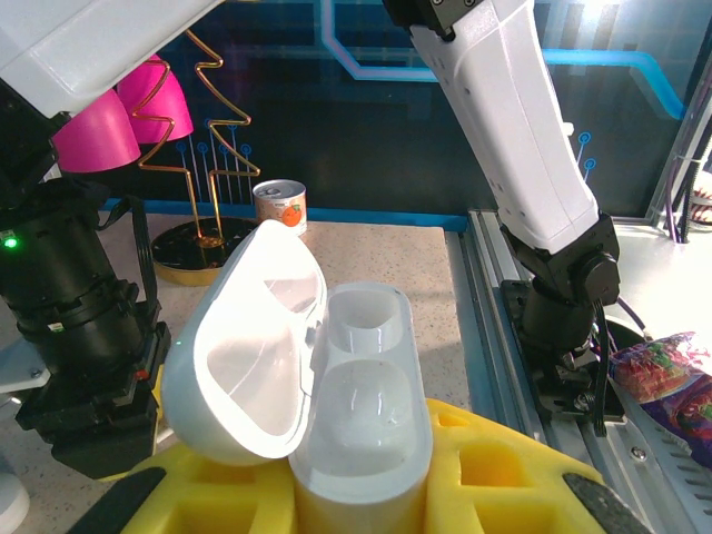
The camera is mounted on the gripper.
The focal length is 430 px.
From the camera's viewpoint, the closer of the spot at pixel <474, 221> and the case located at <356, 389> is the case located at <356, 389>.
The spot at pixel <105, 310> is at a depth of 25.8 centimetres.
Measured from the camera, the spot at pixel <249, 111> is 66.6 centimetres away.
The spot at pixel <432, 189> appears at a camera distance of 69.8 centimetres.
